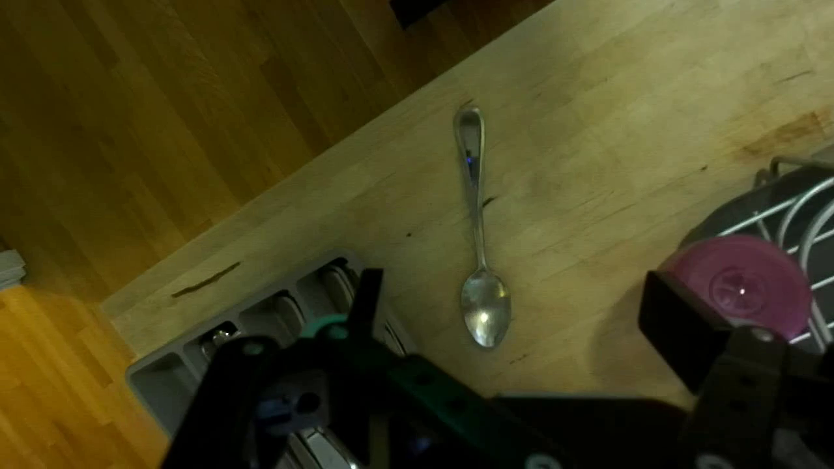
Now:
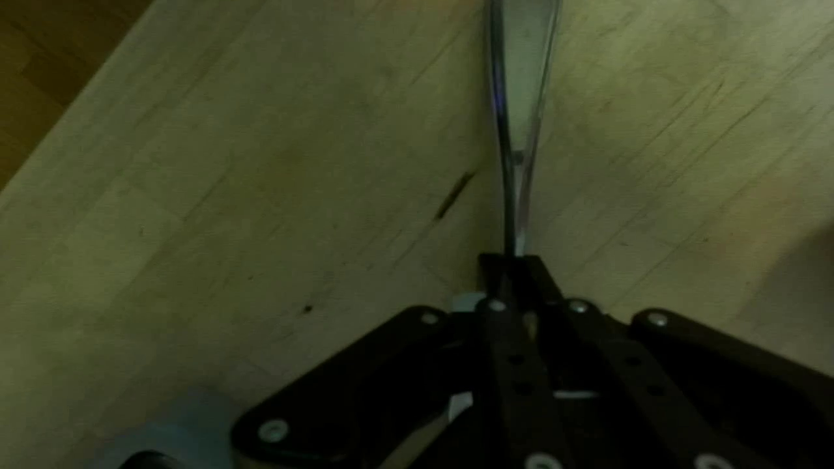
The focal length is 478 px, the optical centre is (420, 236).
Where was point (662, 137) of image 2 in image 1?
[583, 207]
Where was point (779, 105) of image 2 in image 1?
[643, 208]
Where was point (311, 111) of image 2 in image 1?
[436, 155]
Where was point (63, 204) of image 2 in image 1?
[337, 165]
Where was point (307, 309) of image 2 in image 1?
[408, 234]
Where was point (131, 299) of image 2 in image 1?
[345, 208]
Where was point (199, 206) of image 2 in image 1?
[383, 179]
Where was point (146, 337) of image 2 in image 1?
[344, 225]
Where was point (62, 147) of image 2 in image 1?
[345, 145]
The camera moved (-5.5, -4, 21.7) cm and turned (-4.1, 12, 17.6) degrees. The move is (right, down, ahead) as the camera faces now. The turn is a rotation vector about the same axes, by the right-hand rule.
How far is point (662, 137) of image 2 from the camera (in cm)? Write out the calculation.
In image 1: (583, 207)
Lens distortion: small
Without the rotation = (583, 207) rotated by (4.1, -12, -17.6) degrees = (459, 143)
Parallax in x = 459 − 662 = -203 px
Pixels from centre = 459 − 420 = 39 px
Depth = (focal length × move right − pixels from centre × move ahead) / parallax = (478 × (-5.5) − 39 × 21.7) / (-203) = (-2629 − 846.3) / (-203) = -3475.3 / (-203) = 17.1 cm
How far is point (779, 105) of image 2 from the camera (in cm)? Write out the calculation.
In image 1: (643, 208)
Lens distortion: small
Without the rotation = (643, 208) rotated by (4.1, -12, -17.6) degrees = (511, 129)
Parallax in x = 511 − 779 = -268 px
Pixels from centre = 511 − 420 = 91 px
Depth = (focal length × move right − pixels from centre × move ahead) / parallax = (478 × (-5.5) − 91 × 21.7) / (-268) = (-2629 − 1974.7) / (-268) = -4603.7 / (-268) = 17.2 cm
